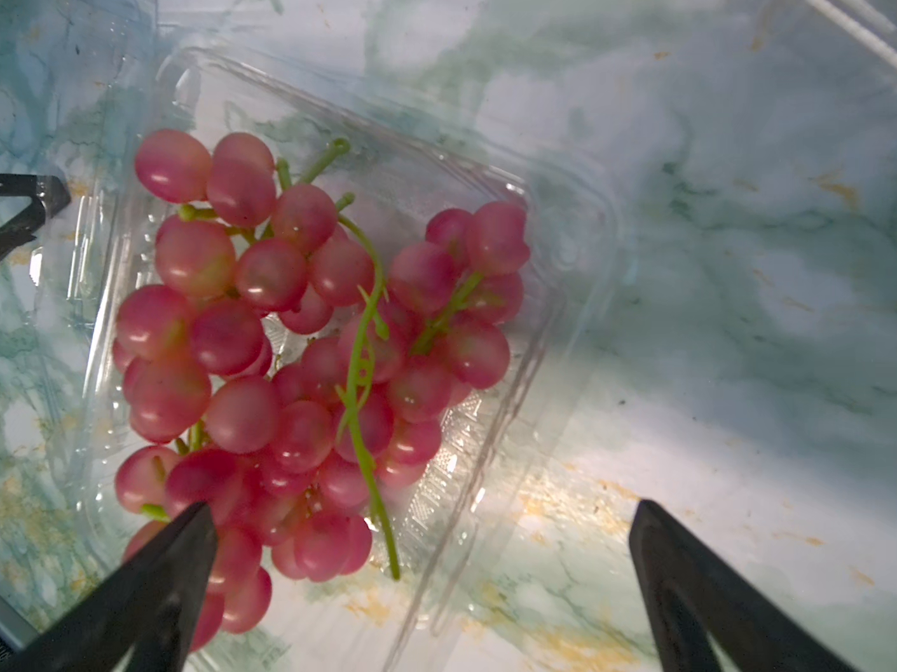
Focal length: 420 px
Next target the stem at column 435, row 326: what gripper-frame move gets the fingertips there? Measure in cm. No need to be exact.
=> right by 1 cm / up by 2 cm / forward by 4 cm
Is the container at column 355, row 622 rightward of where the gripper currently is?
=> nope
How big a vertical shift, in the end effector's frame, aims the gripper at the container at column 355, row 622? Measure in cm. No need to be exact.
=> down by 10 cm
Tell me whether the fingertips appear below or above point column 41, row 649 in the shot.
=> above
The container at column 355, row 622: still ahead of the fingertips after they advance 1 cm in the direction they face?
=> yep
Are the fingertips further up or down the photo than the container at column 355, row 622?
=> up
